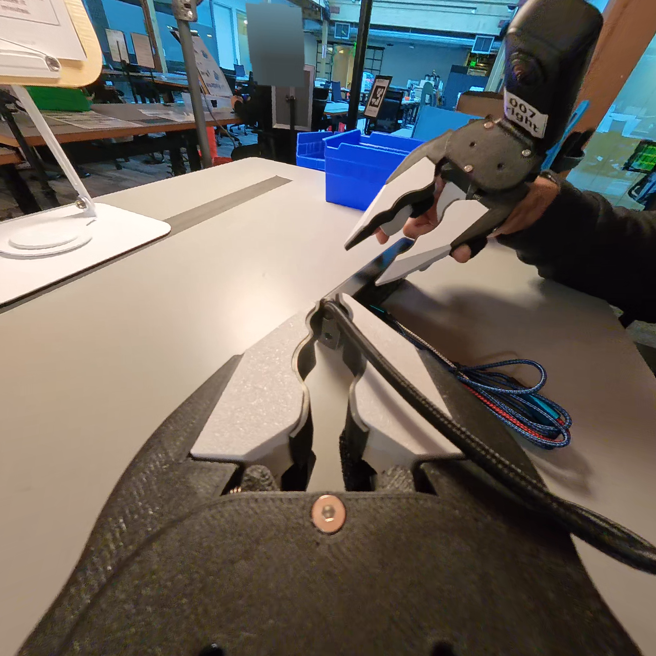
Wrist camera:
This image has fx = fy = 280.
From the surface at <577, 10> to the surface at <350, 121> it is 1.5 m.
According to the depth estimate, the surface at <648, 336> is 1.6 m from the camera.
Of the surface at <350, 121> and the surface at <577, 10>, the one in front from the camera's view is the surface at <577, 10>.
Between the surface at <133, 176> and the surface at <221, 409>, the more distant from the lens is the surface at <133, 176>.
